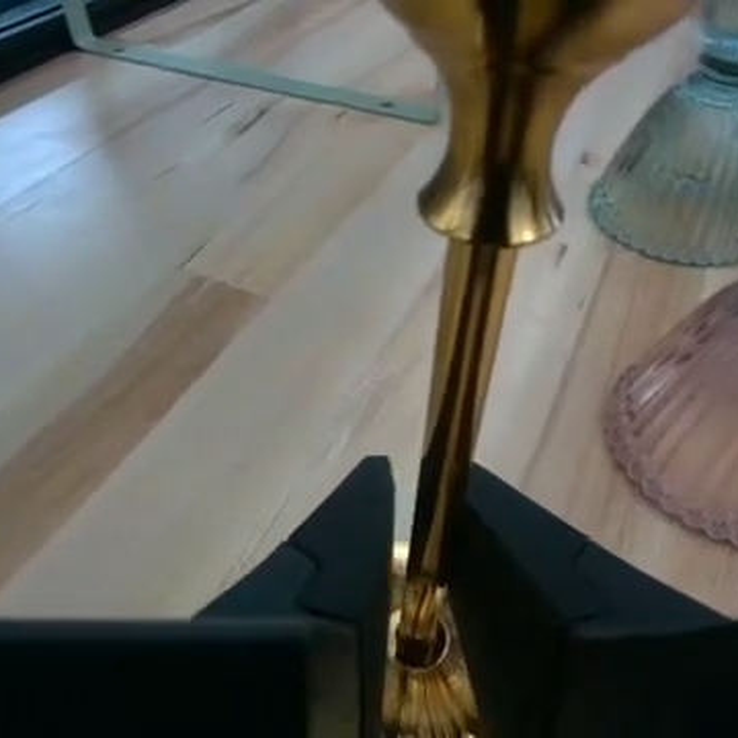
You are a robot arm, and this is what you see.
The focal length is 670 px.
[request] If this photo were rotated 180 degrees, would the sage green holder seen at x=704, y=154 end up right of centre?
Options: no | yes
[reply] no
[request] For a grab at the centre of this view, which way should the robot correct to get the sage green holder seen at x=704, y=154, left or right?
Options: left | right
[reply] right
